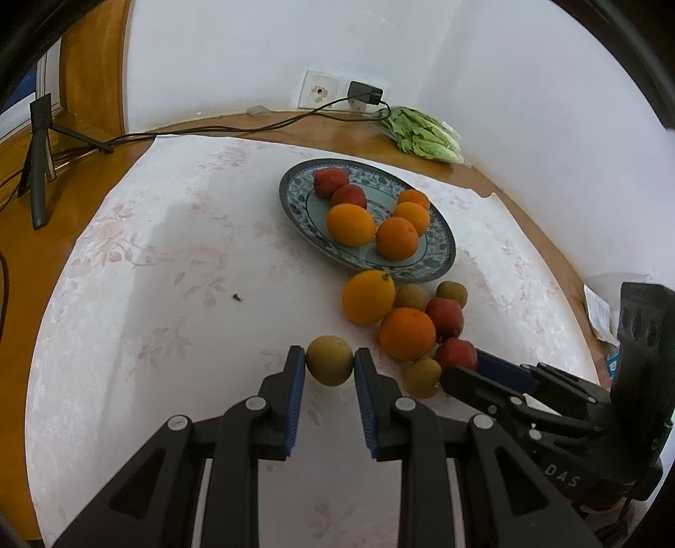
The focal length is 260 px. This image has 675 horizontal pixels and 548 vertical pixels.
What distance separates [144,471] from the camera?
0.044m

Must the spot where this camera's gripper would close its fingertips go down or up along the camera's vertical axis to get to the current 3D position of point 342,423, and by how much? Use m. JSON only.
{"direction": "down", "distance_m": 0.038}

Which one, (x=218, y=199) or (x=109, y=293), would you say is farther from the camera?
(x=218, y=199)

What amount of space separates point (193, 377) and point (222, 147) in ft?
0.884

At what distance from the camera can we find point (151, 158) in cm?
22.0

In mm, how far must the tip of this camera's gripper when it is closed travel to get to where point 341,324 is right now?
36

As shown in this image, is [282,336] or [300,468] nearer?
[300,468]

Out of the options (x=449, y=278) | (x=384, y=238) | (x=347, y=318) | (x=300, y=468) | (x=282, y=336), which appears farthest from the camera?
(x=449, y=278)

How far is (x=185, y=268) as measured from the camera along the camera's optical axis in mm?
154

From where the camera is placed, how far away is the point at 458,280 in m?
0.228

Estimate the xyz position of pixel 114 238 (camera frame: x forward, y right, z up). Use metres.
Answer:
(0.147, -0.165, 0.039)

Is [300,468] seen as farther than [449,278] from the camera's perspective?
No

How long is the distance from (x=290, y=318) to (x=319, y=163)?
18.0cm

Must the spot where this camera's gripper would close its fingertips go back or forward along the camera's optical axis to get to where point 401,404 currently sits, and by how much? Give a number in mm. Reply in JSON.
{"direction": "back", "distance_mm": 54}

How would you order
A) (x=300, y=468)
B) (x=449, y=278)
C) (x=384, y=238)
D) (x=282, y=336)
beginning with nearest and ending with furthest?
1. (x=300, y=468)
2. (x=282, y=336)
3. (x=384, y=238)
4. (x=449, y=278)

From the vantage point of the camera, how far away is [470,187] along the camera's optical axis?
0.433 metres

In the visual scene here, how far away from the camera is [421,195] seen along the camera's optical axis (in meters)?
0.239

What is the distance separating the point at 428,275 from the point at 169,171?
0.267 meters

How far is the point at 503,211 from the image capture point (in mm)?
387

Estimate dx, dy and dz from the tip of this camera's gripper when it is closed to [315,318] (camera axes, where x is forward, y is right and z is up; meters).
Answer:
(0.030, -0.007, 0.016)

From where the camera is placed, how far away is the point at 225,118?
341mm

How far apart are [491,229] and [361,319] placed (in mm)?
305

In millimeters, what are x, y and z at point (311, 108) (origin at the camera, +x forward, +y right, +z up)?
(439, -31, 372)

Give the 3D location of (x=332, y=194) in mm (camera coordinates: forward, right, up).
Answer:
(210, 5, 79)

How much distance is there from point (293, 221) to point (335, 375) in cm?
11.3

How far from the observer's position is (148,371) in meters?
0.110

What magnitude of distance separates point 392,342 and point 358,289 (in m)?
0.037
